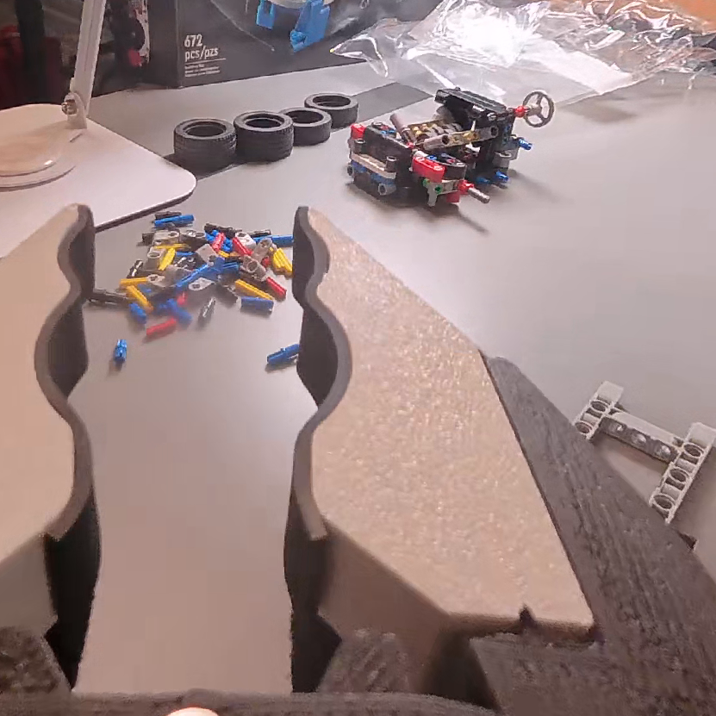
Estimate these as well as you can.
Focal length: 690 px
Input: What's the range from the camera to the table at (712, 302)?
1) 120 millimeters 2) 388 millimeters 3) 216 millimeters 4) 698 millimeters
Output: 2
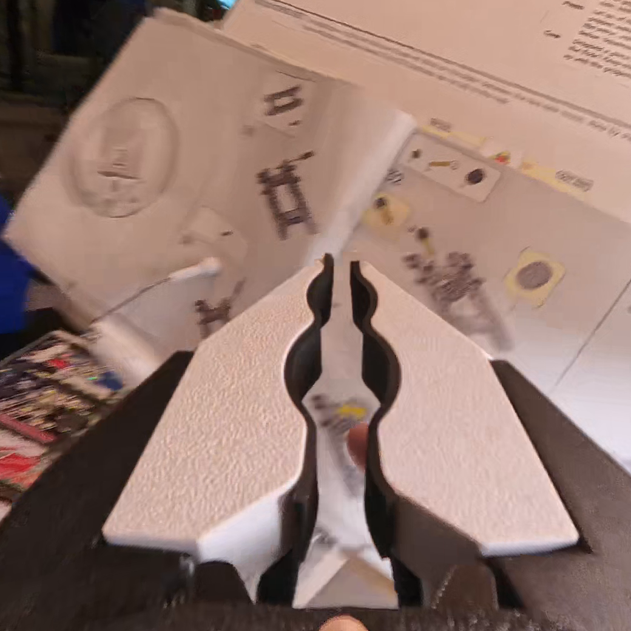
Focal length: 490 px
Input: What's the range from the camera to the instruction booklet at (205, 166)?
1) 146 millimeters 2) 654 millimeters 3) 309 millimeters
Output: 3
